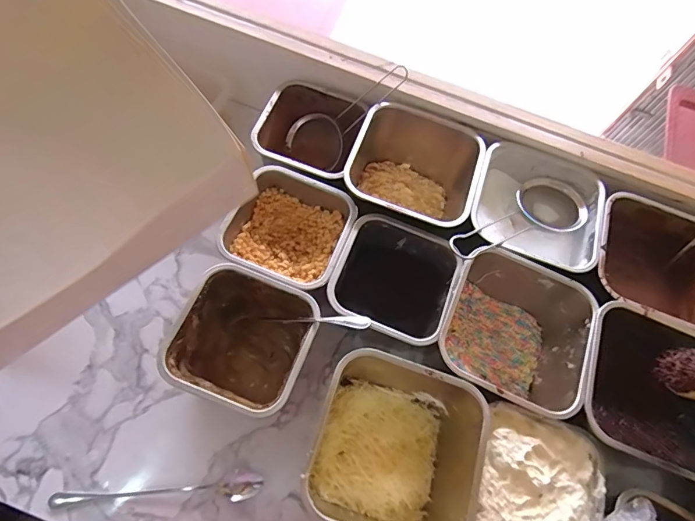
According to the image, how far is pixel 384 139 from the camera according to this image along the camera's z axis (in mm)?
535

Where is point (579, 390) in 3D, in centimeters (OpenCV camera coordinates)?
(20.6, 11.6, 38.4)

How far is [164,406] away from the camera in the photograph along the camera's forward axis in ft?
1.44

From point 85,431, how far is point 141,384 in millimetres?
63

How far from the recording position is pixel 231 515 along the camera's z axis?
1.338 feet

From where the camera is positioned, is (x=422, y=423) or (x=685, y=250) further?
(x=685, y=250)

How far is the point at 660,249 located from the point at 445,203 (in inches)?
10.07

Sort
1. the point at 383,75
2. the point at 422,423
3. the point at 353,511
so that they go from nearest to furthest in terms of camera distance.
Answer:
the point at 353,511 < the point at 422,423 < the point at 383,75

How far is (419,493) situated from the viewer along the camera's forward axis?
411 millimetres

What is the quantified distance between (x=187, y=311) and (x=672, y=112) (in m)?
1.11

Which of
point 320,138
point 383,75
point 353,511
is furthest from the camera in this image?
point 320,138

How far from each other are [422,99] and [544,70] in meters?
1.13

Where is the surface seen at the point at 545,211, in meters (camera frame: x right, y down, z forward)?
(0.235, -0.058, 0.512)

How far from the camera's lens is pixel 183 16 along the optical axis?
0.51 m

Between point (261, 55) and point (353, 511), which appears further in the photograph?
point (261, 55)

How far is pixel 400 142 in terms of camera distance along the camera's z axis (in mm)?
536

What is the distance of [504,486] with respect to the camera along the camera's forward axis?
361mm

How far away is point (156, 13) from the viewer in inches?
19.99

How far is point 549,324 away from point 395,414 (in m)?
0.20

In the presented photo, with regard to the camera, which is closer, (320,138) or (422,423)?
(422,423)

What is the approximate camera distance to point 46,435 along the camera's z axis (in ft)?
1.35

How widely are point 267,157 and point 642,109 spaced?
51.14 inches

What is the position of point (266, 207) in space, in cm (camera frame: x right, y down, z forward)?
(-9.0, -5.9, 48.1)
